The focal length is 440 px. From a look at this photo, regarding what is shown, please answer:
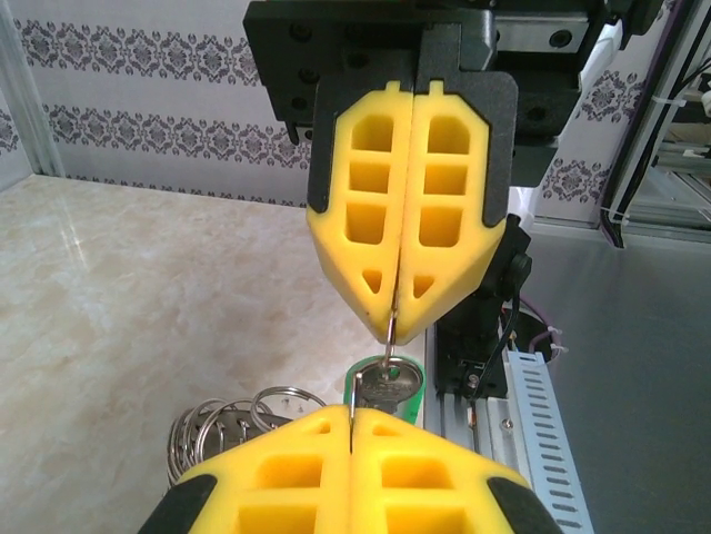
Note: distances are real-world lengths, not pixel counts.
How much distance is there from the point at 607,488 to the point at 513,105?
0.371 metres

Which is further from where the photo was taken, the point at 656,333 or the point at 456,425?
the point at 656,333

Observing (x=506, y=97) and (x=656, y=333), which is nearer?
(x=506, y=97)

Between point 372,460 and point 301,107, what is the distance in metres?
0.123

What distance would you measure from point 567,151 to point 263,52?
663 mm

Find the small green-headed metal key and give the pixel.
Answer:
(391, 384)

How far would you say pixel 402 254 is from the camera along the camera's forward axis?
11.0 cm

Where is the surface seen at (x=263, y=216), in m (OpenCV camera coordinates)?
(-0.134, -0.087, 0.697)

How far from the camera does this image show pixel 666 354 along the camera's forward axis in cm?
48.9

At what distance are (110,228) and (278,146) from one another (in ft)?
0.974

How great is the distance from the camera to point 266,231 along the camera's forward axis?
65.8 centimetres

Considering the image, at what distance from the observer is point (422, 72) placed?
0.378 feet

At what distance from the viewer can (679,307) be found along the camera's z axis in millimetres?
560

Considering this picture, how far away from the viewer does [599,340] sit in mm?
502

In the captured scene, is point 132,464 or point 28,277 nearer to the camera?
point 132,464

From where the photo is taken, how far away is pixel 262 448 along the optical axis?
7.3 centimetres

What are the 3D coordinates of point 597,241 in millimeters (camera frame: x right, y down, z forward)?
(395, -46, 689)

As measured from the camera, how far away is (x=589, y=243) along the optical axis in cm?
68.4
